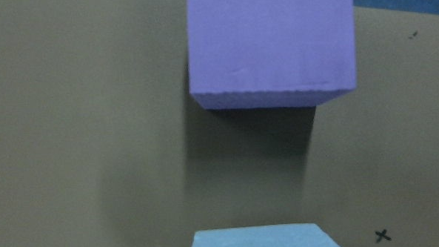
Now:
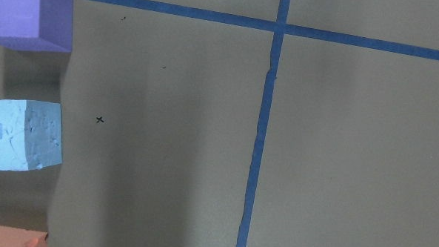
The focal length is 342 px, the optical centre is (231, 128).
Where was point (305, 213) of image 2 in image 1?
out of view
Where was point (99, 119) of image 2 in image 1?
[381, 235]
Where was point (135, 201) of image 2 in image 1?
out of view
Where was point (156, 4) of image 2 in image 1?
out of view
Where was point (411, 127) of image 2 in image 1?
out of view
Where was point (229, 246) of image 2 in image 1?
out of view
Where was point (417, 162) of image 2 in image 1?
out of view
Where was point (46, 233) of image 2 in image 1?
out of view
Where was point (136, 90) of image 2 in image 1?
out of view
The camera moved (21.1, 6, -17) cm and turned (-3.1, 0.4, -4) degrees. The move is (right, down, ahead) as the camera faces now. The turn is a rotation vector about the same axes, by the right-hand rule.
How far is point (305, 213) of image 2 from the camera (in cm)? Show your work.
In image 1: out of view, so can't triangulate
Depth ≈ 35.5 cm
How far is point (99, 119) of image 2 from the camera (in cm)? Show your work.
In image 1: (381, 235)
Lens distortion: small
Corrected for the turn = (381, 235) rotated by (3.1, -0.4, 4) degrees = (369, 225)
Parallax in x = 369 - 99 = 270 px
Pixels from centre = 369 - 231 = 138 px
Depth = (focal length × move right - pixels from centre × move ahead) / parallax = (342 × 21.1 - 138 × (-17)) / 270 = (7216.2 - (-2346)) / 270 = 9562.2 / 270 = 35.4 cm
